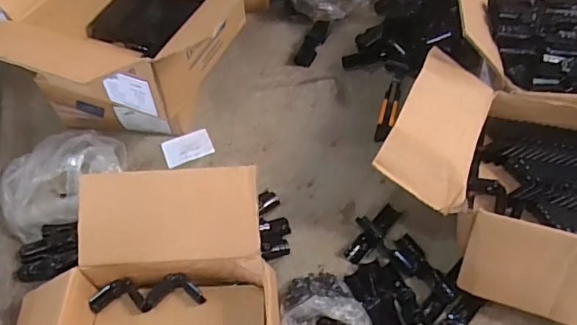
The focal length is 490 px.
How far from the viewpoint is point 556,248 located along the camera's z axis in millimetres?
701

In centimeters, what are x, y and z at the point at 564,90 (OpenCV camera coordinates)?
(50.0, -13.0, 88.9)

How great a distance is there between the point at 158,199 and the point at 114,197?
0.063m

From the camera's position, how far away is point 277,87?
111.2 centimetres

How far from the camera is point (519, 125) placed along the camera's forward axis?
2.980 ft

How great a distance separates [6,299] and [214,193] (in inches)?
16.43

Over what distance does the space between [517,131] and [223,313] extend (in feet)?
2.009

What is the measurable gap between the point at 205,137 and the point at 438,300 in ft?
1.806

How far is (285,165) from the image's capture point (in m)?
0.966

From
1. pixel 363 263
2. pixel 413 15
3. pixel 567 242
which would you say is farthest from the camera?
pixel 413 15

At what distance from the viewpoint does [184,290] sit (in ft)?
2.519

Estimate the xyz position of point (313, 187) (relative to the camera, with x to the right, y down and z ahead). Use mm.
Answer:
(48, 48, 929)

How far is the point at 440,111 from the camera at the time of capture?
81.0 centimetres

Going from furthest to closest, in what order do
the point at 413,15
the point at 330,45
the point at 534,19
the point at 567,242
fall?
the point at 330,45
the point at 413,15
the point at 534,19
the point at 567,242

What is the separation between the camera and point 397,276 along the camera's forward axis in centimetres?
79.6

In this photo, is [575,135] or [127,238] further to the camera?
[575,135]

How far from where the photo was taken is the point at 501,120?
931 mm

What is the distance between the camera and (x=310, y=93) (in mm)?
1088

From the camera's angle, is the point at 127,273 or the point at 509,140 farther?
the point at 509,140

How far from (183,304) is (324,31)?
0.742 meters

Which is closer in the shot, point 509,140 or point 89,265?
point 89,265

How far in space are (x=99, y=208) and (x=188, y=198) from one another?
13.0 centimetres

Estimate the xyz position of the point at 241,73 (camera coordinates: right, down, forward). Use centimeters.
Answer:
(-11.2, -20.8, 115.4)
